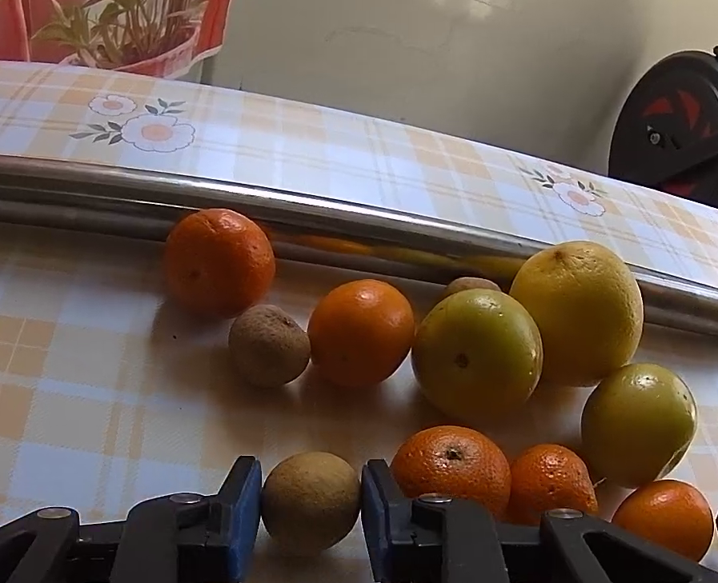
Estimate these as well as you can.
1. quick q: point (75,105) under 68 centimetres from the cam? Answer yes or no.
yes
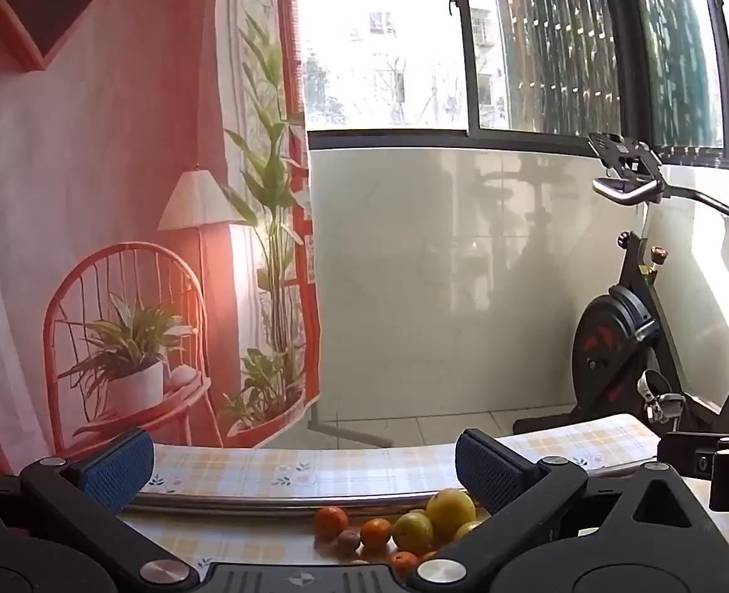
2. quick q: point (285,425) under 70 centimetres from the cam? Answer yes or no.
no
